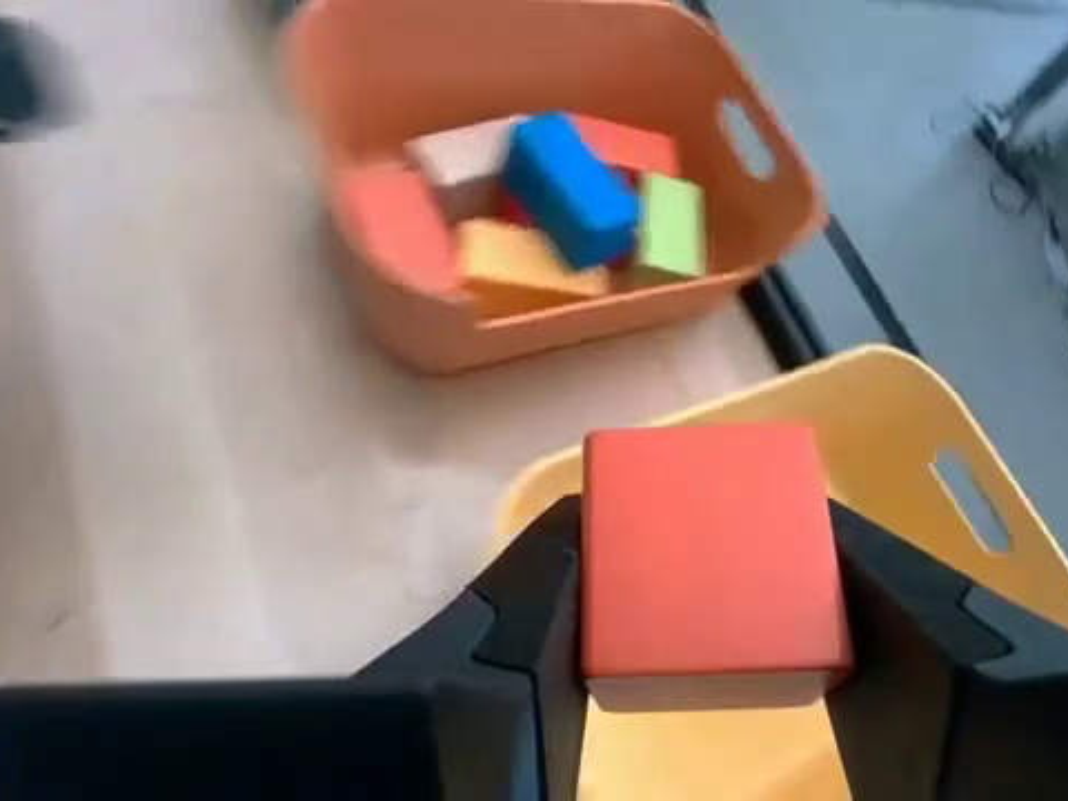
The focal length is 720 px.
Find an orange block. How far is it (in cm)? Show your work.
Position in the image: (713, 590)
Edges: (583, 572), (835, 562)
Size in pixels = √((835 - 583)² + (572 - 562)²) = 252 px
True size ≈ 3.0 cm
Depth = focal length · true size / size in pixels = 720 · 3.0 / 252 = 8.6 cm
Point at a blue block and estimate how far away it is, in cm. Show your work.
Position in the image: (568, 190)
Edges: (519, 128), (623, 255)
Size in pixels = √((623 - 519)² + (255 - 128)²) = 164 px
True size ≈ 6.7 cm
Depth = focal length · true size / size in pixels = 720 · 6.7 / 164 = 29.4 cm
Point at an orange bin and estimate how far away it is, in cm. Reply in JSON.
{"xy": [406, 67], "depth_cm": 30.2}
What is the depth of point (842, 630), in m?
0.080
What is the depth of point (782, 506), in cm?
8.8
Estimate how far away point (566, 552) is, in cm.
8.6
